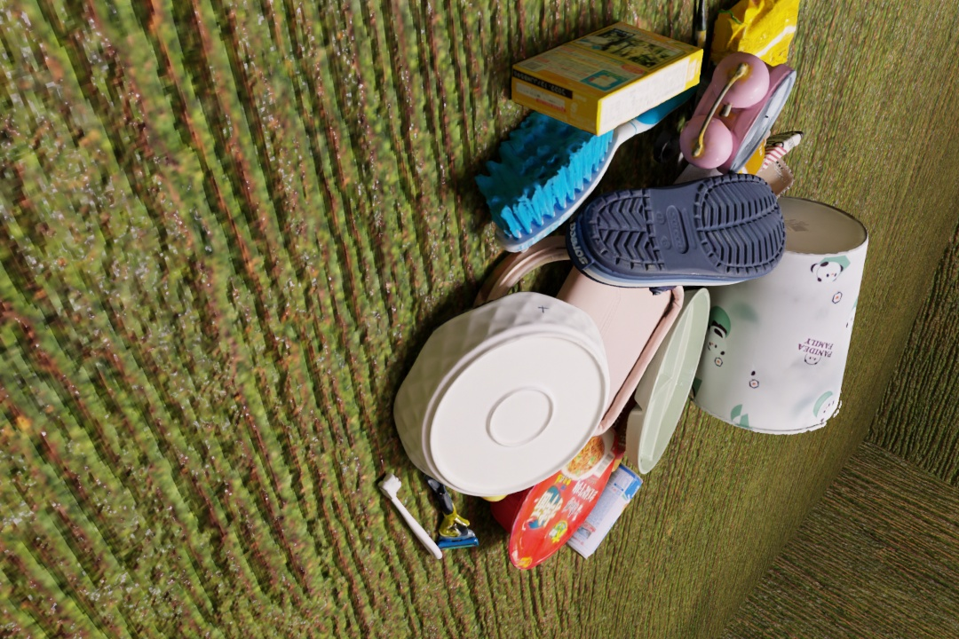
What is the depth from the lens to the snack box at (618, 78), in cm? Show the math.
Edges: (530, 109), (690, 45)
True size across the line of sight ≈ 13.5 cm
Apparent size = √((690 − 530)² + (109 − 45)²) = 172 px
Focal length ≈ 810 px
Distance from the camera = focal length × true size ÷ apparent size = 810 × 13.5 ÷ 172 = 63.6 cm
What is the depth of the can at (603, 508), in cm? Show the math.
Edges: (632, 471), (577, 552)
True size across the line of sight ≈ 13.7 cm
Apparent size = √((632 − 577)² + (552 − 471)²) = 98 px
Distance from the camera = focal length × true size ÷ apparent size = 810 × 13.7 ÷ 98 = 113.2 cm
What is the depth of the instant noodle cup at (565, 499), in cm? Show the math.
Edges: (504, 528), (623, 449)
True size across the line of sight ≈ 16.5 cm
Apparent size = √((623 − 504)² + (528 − 449)²) = 143 px
Distance from the camera = focal length × true size ÷ apparent size = 810 × 16.5 ÷ 143 = 93.5 cm
